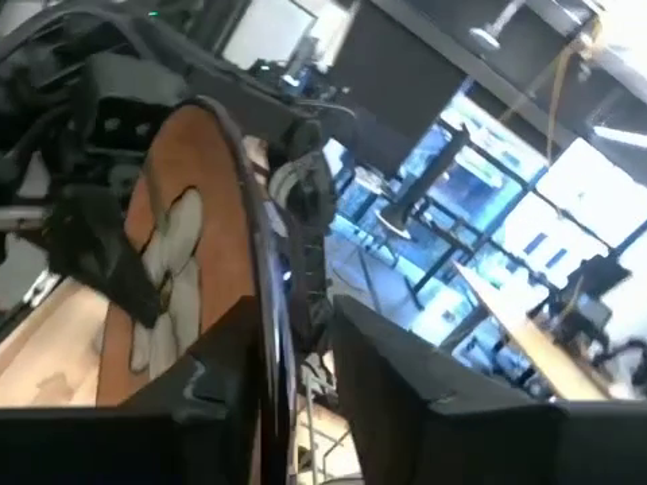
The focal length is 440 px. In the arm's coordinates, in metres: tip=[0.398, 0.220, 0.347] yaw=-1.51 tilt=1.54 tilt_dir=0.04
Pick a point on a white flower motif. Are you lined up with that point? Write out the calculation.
White flower motif: at (162, 342)
Where the gripper would land, going straight down: below the picture
Error right in the picture ≈ -0.019 m
Error up in the picture ≈ 0.051 m
Picture right, in the arm's axes = (cos(yaw), sin(yaw)) = (cos(-1.51), sin(-1.51)) = (0.061, -0.998)
Picture up, in the arm's axes = (-sin(yaw), cos(yaw)) = (0.998, 0.061)
Move = error right * picture right + error up * picture up = -0.019 * (0.061, -0.998) + 0.051 * (0.998, 0.061) = (0.050, 0.022) m
Target = tip + move = (0.398, 0.220) + (0.050, 0.022) = (0.448, 0.242) m
Distance to move = sqrt(0.050^2 + 0.022^2) = 0.055 m
Lined up (within 0.02 m)? 0.055 >= 0.02, so no
